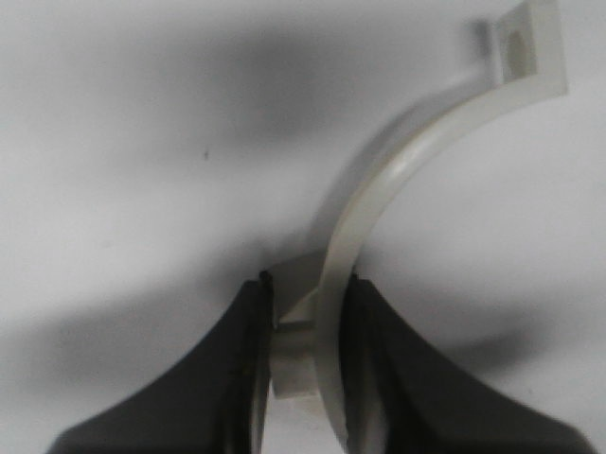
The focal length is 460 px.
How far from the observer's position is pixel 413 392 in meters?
0.069

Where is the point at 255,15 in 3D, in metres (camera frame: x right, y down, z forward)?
(-0.012, -0.047, 0.114)

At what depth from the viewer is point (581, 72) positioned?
130 mm

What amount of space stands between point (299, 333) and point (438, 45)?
0.273ft

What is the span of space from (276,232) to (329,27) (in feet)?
0.178

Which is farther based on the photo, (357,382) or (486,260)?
(486,260)

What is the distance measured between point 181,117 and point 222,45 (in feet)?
0.067

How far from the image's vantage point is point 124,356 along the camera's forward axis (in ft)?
0.403

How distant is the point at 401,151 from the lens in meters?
0.110

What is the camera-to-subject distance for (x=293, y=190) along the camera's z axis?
4.85 inches

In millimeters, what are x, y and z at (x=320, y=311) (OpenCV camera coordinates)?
(4, 26, 116)

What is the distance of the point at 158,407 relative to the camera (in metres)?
0.066

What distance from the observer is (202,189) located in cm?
11.9

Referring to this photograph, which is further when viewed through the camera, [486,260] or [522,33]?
[486,260]

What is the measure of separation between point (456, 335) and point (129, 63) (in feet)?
0.381

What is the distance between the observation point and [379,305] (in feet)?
0.341

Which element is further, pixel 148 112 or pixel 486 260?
pixel 486 260

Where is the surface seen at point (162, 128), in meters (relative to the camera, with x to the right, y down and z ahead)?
(-0.035, -0.019, 0.115)

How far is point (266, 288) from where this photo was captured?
11.7 centimetres

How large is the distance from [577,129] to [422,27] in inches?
2.14

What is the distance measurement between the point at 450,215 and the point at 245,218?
0.057 meters
